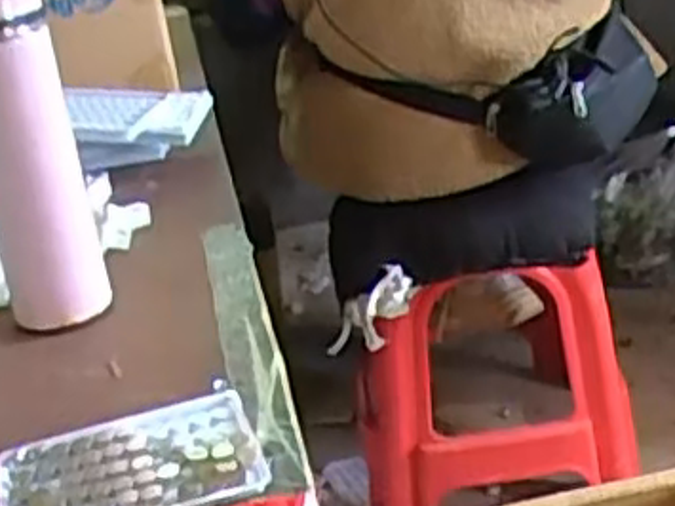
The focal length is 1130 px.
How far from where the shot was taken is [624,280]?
2089 millimetres

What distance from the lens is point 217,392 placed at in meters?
0.63

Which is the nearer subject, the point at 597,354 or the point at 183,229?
the point at 183,229

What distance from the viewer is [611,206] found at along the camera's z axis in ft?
7.06

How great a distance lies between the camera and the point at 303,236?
2537mm

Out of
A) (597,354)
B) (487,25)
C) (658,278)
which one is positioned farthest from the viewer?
(658,278)

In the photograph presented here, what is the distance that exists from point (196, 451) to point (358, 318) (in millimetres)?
806

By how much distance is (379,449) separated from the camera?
155.9cm

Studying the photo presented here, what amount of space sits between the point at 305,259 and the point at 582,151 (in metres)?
1.25

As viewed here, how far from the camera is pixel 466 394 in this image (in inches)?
74.20

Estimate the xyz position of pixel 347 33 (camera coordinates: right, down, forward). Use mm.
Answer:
(11, -246, 1263)

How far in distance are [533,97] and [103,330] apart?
0.70 m

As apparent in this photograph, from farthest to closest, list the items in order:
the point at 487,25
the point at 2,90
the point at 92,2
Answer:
1. the point at 487,25
2. the point at 92,2
3. the point at 2,90

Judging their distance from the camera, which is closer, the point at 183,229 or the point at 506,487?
the point at 183,229

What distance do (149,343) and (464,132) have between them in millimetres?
724

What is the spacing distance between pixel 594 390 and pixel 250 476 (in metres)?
1.08

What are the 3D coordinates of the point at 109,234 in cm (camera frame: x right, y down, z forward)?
(-17.4, -1.4, 86.9)

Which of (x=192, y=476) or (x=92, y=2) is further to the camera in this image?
(x=92, y=2)

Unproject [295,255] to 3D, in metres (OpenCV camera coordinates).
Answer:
(-0.094, 0.006, 2.559)

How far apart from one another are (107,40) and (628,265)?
124.6 cm

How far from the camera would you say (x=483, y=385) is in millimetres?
1872

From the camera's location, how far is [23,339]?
2.430 feet

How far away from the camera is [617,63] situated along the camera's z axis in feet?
4.23
